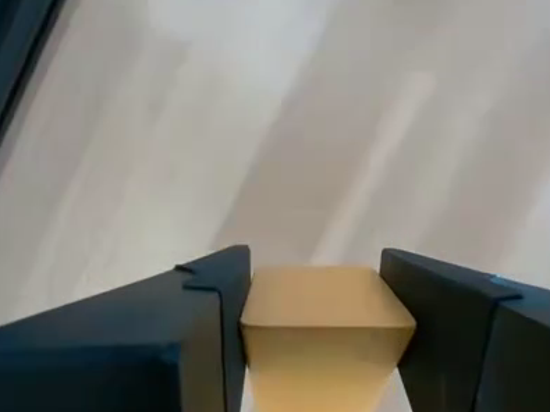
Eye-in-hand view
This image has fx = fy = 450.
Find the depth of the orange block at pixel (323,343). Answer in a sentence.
The z-distance from the camera to the orange block at pixel (323,343) is 0.090 metres.

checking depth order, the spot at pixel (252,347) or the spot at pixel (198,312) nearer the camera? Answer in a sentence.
Between the spot at pixel (198,312) and the spot at pixel (252,347), the nearer to the camera turns out to be the spot at pixel (198,312).

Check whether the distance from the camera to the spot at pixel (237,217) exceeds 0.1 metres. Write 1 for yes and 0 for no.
1

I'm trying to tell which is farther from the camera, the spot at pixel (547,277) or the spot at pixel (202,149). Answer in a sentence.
Comparing the spot at pixel (547,277) with the spot at pixel (202,149), the object at greater depth is the spot at pixel (547,277).

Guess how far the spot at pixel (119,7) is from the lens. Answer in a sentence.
The estimated depth of the spot at pixel (119,7) from the camera is 0.197 metres.

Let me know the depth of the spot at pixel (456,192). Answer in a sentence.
The spot at pixel (456,192) appears at a camera distance of 0.231 metres.

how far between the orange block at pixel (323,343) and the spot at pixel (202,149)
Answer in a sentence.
A string stretched from the orange block at pixel (323,343) to the spot at pixel (202,149) would measure 0.142 metres.

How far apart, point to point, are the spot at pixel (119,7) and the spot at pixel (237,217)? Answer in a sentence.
The segment joining the spot at pixel (119,7) and the spot at pixel (237,217) has a length of 0.109 metres.

